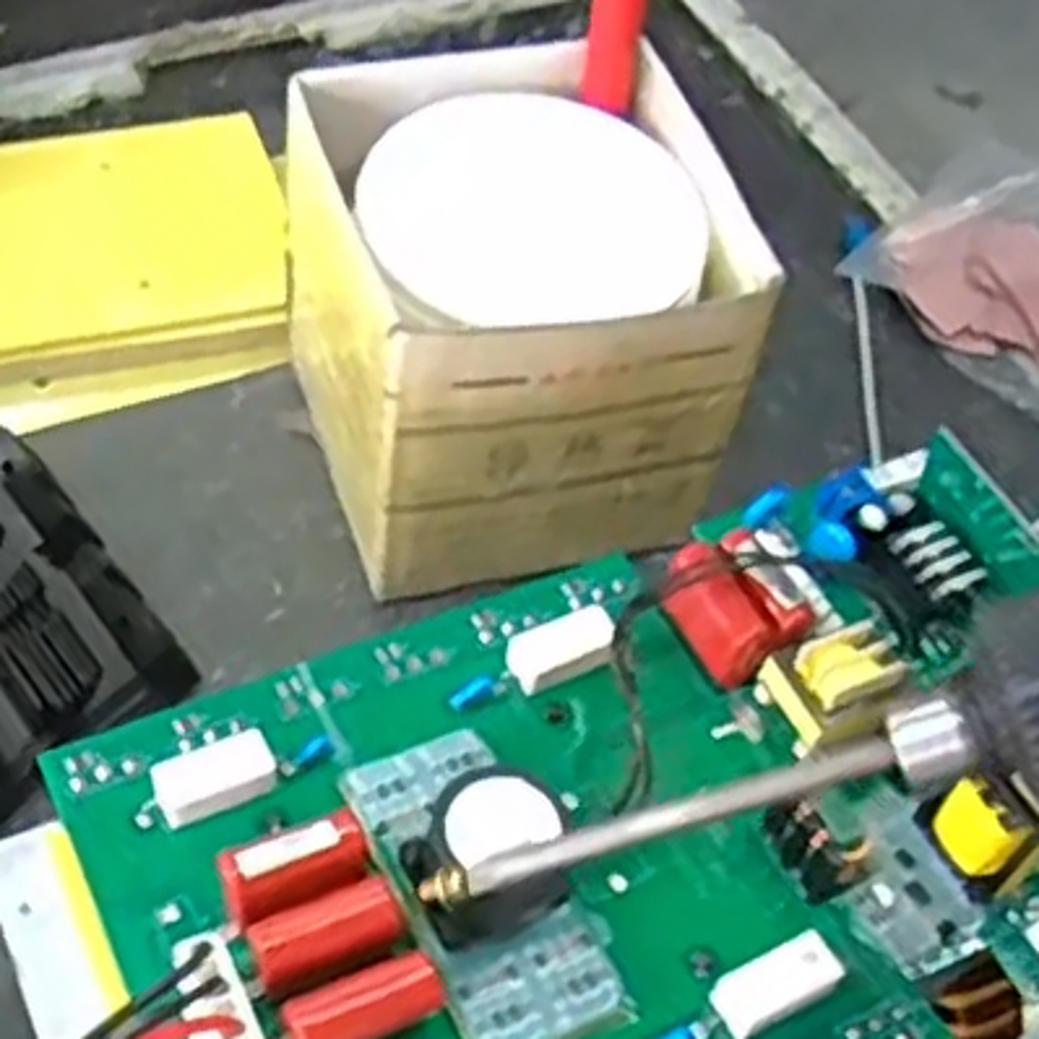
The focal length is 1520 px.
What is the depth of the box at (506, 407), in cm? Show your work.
Opposite edges: (531, 44), (531, 575)
True span ~ 15.9 cm
Apparent span = 575 - 44 = 531 px
Distance = focal length * true span / apparent span = 1520 * 15.9 / 531 = 45.5 cm
